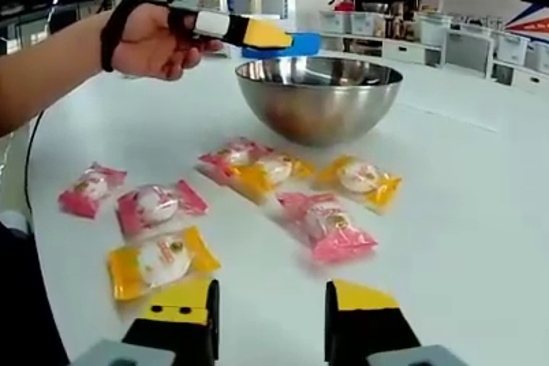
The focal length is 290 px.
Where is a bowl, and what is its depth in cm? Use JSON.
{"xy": [317, 96], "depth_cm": 25.7}
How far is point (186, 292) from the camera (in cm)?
9.1
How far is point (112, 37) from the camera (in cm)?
26.1
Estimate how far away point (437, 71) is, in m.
0.868
